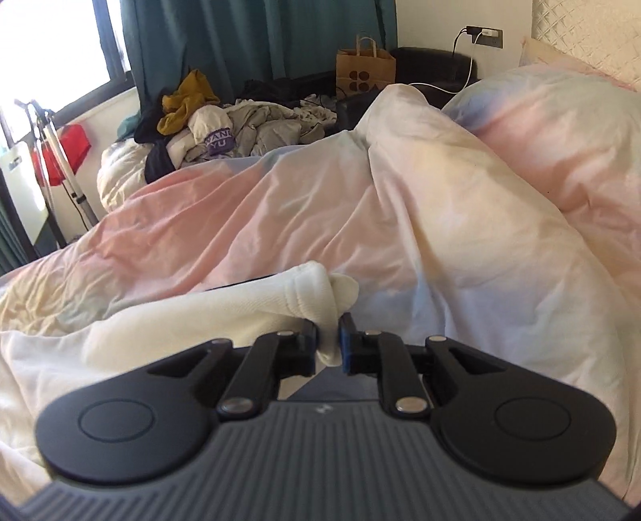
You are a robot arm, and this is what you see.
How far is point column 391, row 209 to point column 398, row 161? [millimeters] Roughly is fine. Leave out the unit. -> 89
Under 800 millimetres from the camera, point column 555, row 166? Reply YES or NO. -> YES
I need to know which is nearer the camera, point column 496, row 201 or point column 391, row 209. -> point column 496, row 201
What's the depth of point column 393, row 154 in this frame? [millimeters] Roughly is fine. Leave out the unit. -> 477
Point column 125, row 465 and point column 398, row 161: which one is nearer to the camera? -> point column 125, row 465
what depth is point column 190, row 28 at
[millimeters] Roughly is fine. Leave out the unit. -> 1027
